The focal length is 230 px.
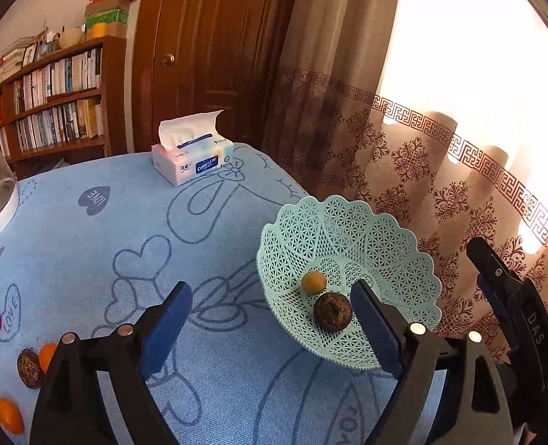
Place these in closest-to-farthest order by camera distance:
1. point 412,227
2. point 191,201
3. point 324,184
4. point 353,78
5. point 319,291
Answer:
point 319,291, point 191,201, point 412,227, point 353,78, point 324,184

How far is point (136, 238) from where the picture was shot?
25.1 cm

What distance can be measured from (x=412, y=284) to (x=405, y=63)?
63.1 cm

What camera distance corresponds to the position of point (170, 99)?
1015 millimetres

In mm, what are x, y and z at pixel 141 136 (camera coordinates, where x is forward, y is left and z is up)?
(1089, 777, 506)

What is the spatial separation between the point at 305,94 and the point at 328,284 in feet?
2.677

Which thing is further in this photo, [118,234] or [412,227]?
[412,227]

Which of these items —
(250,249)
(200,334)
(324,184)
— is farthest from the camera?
(324,184)

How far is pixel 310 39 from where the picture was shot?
26.26 inches

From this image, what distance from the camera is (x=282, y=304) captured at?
8.05 inches

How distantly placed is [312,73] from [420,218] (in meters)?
0.672

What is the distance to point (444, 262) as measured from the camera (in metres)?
0.464

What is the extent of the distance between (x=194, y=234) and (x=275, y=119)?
0.878m

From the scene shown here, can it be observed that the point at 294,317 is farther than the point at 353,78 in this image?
No

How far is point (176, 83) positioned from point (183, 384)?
1.288 m

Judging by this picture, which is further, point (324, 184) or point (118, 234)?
point (324, 184)

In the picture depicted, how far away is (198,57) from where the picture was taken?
0.905 meters

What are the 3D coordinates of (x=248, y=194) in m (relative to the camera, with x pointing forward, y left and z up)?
(0.361, 0.041, 0.045)

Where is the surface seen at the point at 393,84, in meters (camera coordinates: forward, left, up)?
(0.518, -0.363, 0.417)

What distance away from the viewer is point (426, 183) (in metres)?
0.544

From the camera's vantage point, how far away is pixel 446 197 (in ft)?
1.303

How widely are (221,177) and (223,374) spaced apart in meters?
0.313

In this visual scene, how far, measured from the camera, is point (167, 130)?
332mm
